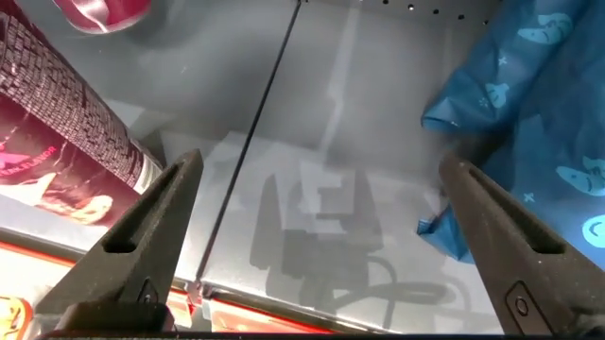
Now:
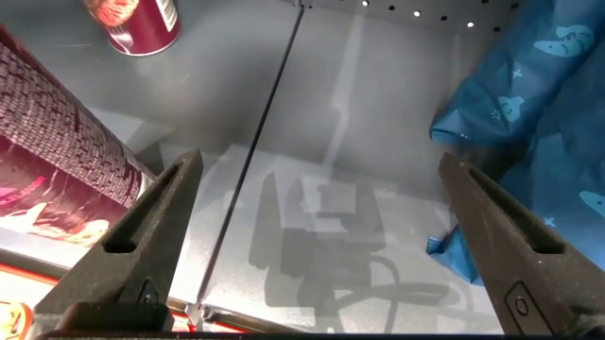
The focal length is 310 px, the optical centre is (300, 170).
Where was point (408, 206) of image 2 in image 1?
[400, 190]
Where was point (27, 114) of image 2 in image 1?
[40, 86]
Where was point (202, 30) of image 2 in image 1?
[202, 22]
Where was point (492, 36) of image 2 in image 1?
[480, 28]
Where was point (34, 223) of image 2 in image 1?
[43, 194]
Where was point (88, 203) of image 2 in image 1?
[94, 177]
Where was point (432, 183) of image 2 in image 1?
[423, 169]
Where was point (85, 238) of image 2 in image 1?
[89, 214]
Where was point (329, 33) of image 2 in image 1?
[325, 26]
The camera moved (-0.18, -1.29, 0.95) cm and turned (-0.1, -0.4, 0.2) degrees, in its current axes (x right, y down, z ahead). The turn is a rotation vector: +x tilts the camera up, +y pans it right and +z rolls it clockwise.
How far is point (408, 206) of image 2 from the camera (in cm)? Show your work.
Same point in image 1: (400, 190)
Lens distortion: small
Without the rotation = (400, 190) rotated by (0.1, 0.4, -0.2) degrees = (402, 189)
Shift in y = 189 - 206 = -17 px
Pixels from centre = 189 - 170 = 19 px
Depth = (focal length × move down - pixels from centre × move ahead) / shift = (310 × (-1.29) - 19 × 0.95) / (-17) = (-399.9 - 18.05) / (-17) = -417.95 / (-17) = 24.6 cm
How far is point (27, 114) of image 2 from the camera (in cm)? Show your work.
Same point in image 1: (40, 86)
Lens distortion: small
Without the rotation = (40, 86) rotated by (0.1, 0.4, -0.2) degrees = (43, 87)
Shift in y = 87 - 114 = -27 px
Pixels from centre = 87 - 170 = -83 px
Depth = (focal length × move down - pixels from centre × move ahead) / shift = (310 × (-1.29) - (-83) × 0.95) / (-27) = (-399.9 - (-78.85)) / (-27) = -321.05 / (-27) = 11.9 cm
